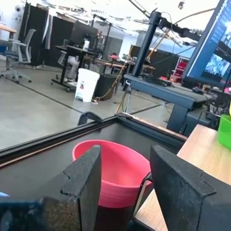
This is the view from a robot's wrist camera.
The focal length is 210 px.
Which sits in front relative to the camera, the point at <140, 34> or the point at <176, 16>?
point at <176, 16>
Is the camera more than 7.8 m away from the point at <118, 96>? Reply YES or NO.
NO
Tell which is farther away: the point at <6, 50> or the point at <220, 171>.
point at <6, 50>
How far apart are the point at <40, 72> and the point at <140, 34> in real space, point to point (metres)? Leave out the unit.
2.77
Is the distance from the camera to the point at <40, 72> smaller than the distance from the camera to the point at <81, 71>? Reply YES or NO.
NO
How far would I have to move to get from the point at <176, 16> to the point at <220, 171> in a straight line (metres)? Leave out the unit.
4.48
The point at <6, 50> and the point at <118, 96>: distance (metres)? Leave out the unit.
2.65
